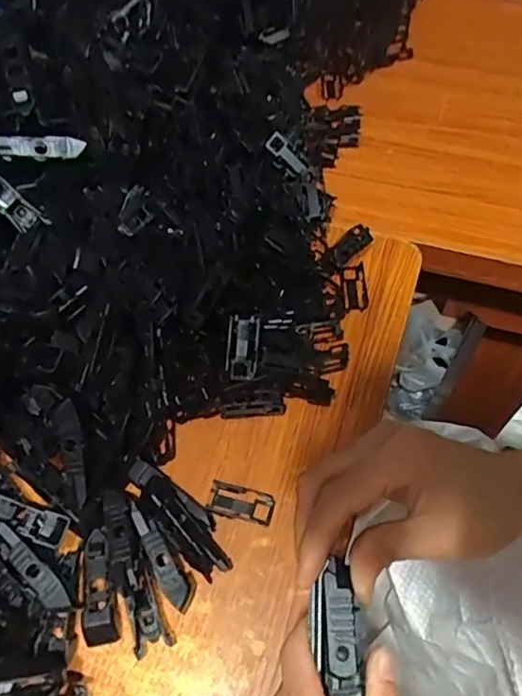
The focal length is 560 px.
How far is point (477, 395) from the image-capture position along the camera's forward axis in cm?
65.5

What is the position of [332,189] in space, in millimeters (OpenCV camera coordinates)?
(58, -127, 460)

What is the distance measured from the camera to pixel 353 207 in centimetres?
46.2

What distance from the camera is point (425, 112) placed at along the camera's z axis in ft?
1.686

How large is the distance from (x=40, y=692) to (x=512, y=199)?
471mm

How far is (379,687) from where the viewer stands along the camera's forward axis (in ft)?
0.730

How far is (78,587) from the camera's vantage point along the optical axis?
0.318m

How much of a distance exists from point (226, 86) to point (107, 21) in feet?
0.354

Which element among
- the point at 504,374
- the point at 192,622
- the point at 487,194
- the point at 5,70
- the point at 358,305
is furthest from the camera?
the point at 504,374

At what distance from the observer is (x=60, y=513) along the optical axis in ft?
1.077

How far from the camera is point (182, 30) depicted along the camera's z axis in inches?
18.07

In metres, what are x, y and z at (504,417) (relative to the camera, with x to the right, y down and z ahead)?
(0.297, 0.085, 0.677)

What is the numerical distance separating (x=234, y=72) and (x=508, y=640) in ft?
1.461

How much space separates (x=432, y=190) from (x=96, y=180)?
26.7cm

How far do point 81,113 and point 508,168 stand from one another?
0.337 m

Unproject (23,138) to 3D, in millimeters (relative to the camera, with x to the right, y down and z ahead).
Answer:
(-147, -129, 360)

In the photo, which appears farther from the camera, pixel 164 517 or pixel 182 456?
pixel 182 456

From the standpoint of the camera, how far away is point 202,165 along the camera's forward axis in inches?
15.84

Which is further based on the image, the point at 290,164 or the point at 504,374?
the point at 504,374

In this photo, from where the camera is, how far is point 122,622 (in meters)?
0.314

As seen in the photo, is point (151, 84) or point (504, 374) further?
point (504, 374)

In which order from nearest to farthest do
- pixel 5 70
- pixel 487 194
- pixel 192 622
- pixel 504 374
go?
pixel 192 622
pixel 5 70
pixel 487 194
pixel 504 374

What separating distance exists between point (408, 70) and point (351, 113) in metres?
0.112
